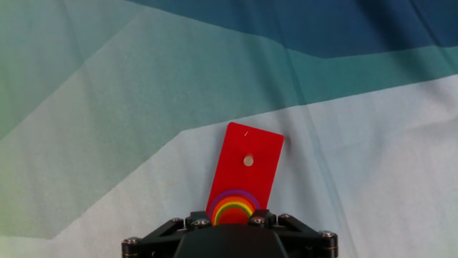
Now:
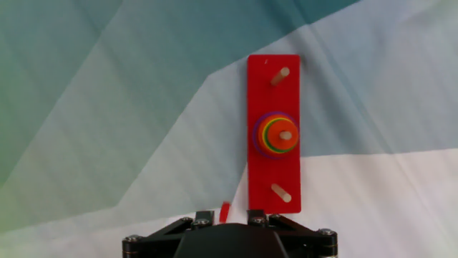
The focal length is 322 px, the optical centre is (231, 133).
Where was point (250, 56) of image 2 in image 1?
[231, 123]
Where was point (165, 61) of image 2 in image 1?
[142, 105]
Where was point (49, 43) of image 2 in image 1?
[33, 57]
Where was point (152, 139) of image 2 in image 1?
[107, 181]
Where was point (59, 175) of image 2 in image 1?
[7, 191]
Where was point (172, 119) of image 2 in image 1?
[133, 166]
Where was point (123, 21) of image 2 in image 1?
[111, 53]
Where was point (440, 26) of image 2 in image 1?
[454, 145]
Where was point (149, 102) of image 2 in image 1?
[114, 143]
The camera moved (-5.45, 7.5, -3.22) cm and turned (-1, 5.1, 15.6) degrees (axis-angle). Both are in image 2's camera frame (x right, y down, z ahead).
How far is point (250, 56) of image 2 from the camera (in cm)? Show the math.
Same point in image 1: (231, 123)
Lens distortion: small
With the camera's turn undone = (231, 123) rotated by (1, -5.1, -15.6) degrees = (199, 122)
Parallax in y = 122 - 56 = 66 px
Pixels from centre = 122 - 133 = -11 px
Depth = (focal length × move down - pixels from centre × move ahead) / parallax = (322 × 7.5 - (-11) × (-3.22)) / 66 = (2415 - 35.42) / 66 = 2379.58 / 66 = 36.1 cm
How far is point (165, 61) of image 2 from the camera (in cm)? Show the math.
Same point in image 1: (142, 105)
Lens distortion: small
With the camera's turn undone = (142, 105) rotated by (1, -5.1, -15.6) degrees = (105, 128)
Parallax in y = 128 - 61 = 67 px
Pixels from centre = 128 - 133 = -5 px
Depth = (focal length × move down - pixels from centre × move ahead) / parallax = (322 × 7.5 - (-5) × (-3.22)) / 67 = (2415 - 16.1) / 67 = 2398.9 / 67 = 35.8 cm
